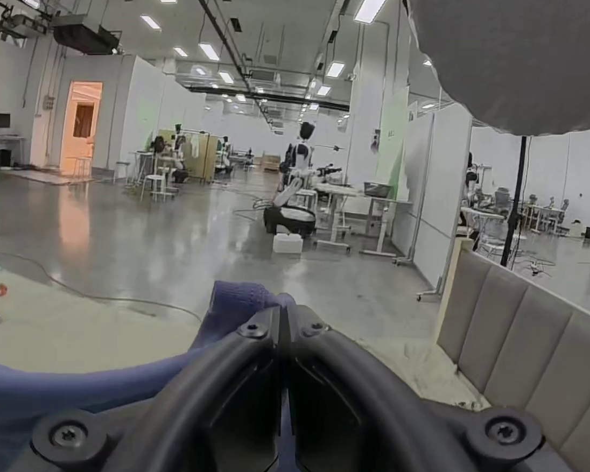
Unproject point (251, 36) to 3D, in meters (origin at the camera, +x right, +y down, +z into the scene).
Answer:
(-1.150, -5.144, 6.757)

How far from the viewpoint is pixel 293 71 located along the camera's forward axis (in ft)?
22.71

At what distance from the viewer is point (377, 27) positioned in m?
5.00

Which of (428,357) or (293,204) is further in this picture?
(293,204)

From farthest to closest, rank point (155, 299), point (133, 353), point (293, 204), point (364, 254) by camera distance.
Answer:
point (293, 204) → point (364, 254) → point (155, 299) → point (133, 353)

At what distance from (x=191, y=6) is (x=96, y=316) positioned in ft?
22.88

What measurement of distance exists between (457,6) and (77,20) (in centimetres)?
688.3

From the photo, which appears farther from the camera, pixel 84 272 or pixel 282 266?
pixel 282 266

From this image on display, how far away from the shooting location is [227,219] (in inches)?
180.18

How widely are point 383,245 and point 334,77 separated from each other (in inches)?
177.75

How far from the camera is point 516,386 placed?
0.59m

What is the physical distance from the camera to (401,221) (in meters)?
3.89

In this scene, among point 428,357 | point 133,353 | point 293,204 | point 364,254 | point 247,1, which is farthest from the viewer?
point 247,1

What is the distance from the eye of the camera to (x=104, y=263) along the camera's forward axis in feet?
7.75

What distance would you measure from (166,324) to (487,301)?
99.3 cm

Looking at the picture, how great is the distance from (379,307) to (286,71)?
257.04 inches

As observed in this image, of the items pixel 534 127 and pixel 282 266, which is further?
pixel 282 266

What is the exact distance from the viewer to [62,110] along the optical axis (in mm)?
5433

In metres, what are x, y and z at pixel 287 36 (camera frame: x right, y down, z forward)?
(-0.180, -5.066, 6.695)

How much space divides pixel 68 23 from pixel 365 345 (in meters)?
7.20

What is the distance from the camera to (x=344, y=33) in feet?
18.45

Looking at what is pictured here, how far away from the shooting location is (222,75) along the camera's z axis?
660.7 centimetres

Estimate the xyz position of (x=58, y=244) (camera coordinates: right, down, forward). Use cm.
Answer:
(-233.4, 19.3, 248.0)
